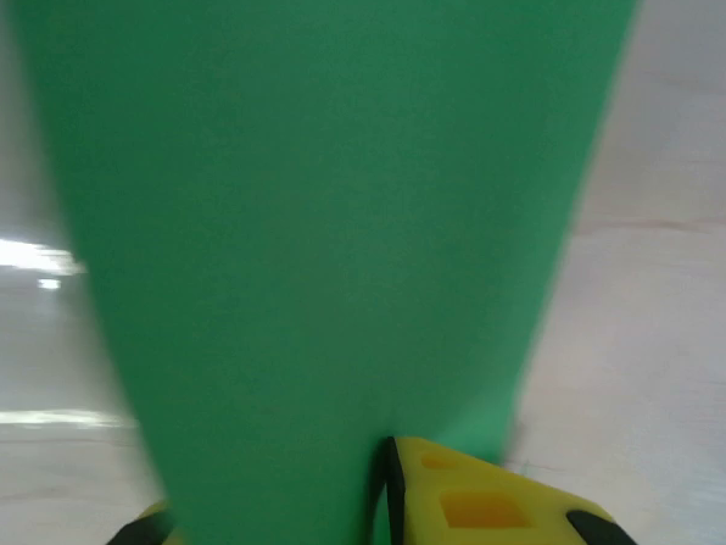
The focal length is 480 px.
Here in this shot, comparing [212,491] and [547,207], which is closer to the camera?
[212,491]

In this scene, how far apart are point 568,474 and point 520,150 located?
0.375 ft

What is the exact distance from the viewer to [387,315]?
0.09 metres

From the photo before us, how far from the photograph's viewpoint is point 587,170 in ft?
0.29

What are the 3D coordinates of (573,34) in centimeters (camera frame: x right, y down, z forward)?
(3.3, -3.7, 7.4)

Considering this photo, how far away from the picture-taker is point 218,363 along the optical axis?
3.48 inches

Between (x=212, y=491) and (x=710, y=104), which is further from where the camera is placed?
(x=710, y=104)

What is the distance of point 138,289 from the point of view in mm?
76

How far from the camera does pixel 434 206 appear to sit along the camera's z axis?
0.276 feet

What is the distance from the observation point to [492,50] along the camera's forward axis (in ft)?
0.24

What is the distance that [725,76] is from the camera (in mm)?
86

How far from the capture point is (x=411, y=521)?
2.38 inches

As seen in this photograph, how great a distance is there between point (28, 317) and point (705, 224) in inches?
5.26

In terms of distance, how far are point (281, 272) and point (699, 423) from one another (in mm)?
153

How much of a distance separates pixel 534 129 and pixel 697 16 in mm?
31

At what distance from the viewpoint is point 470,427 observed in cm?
12.1

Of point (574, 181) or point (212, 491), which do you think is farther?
point (574, 181)

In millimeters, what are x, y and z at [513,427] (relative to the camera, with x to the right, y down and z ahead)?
(40, 41, 127)

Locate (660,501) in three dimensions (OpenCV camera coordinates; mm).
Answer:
(115, 89, 182)

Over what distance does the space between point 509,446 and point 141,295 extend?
0.341ft

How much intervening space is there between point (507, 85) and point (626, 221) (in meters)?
0.04
